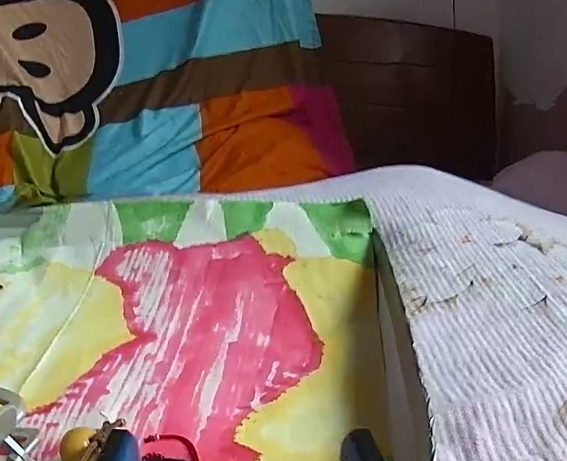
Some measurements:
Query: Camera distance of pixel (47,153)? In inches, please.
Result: 44.4 in
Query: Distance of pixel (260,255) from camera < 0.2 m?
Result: no
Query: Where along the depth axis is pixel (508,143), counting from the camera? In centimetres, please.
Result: 153.5 cm
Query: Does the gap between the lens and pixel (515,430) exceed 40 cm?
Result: no
